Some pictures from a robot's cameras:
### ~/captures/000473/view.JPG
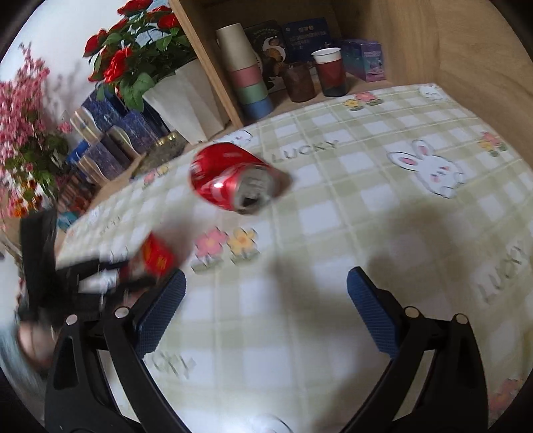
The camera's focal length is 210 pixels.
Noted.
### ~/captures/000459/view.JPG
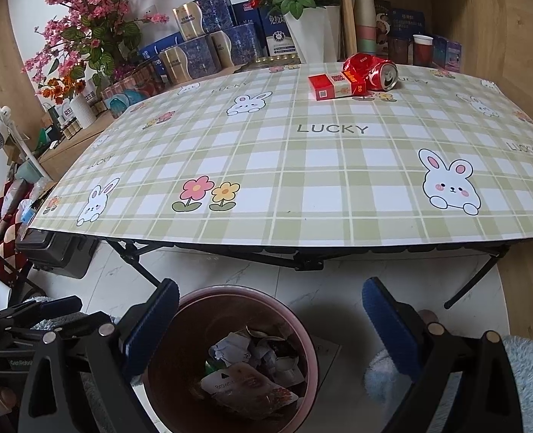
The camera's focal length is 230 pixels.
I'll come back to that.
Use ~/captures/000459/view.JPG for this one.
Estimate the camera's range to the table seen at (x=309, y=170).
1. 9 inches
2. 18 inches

1.

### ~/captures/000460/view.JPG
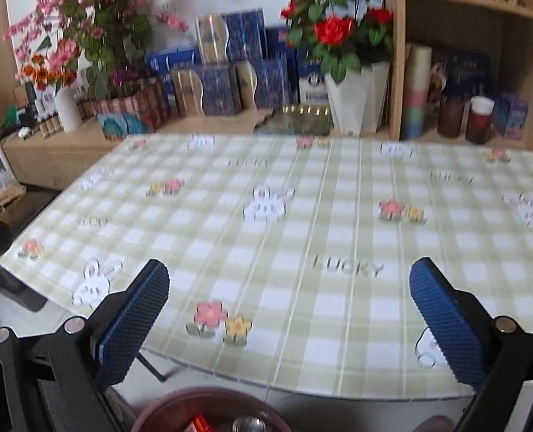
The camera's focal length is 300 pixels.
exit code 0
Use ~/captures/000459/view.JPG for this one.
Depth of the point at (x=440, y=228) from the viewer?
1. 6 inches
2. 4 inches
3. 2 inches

1.

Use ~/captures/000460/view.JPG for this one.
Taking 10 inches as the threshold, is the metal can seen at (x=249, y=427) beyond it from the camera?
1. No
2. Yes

2.

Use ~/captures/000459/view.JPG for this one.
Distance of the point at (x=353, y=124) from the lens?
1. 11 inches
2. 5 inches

1.

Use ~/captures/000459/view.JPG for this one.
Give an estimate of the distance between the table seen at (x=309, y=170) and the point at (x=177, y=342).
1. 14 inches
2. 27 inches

1.

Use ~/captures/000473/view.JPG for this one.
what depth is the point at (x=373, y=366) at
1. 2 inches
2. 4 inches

2.

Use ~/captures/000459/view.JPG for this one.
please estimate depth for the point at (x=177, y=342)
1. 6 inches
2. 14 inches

2.

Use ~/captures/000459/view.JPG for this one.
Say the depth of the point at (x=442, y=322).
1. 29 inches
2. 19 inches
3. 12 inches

2.

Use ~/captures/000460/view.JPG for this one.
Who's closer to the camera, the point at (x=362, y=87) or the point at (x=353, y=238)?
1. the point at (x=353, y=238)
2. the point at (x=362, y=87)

1.

